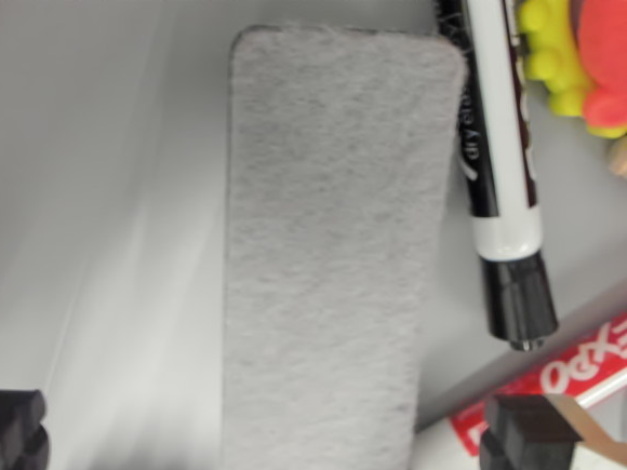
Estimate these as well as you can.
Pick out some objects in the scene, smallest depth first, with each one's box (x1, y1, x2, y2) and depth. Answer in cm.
1. yellow and red toy: [519, 0, 627, 138]; 13.4 cm
2. black dry erase marker: [436, 0, 558, 351]; 13.5 cm

